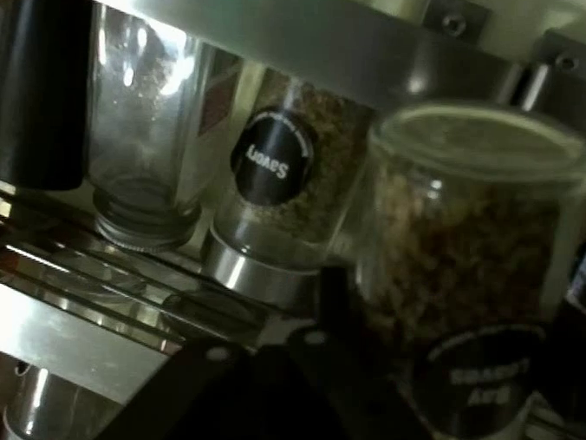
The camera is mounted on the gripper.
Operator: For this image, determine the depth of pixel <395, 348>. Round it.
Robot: 0.13 m
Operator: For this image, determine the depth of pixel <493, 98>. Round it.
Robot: 0.17 m
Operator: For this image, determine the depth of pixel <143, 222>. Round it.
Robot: 0.25 m
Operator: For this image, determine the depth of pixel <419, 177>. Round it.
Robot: 0.12 m
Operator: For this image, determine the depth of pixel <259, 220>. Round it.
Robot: 0.20 m
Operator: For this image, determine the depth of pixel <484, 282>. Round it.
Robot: 0.12 m
